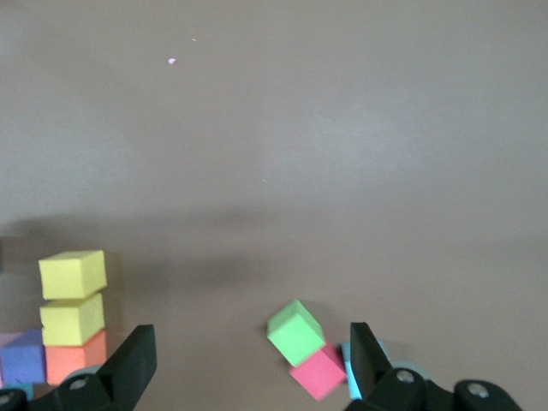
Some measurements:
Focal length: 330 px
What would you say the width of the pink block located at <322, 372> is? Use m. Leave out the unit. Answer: 0.072
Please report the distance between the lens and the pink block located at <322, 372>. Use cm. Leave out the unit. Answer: 48.3
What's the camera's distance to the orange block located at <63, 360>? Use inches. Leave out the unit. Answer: 19.8
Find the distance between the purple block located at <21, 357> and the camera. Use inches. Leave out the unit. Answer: 20.0
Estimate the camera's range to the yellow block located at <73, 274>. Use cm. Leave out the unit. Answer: 48.4
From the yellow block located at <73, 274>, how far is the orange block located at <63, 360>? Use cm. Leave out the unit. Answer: 13.9
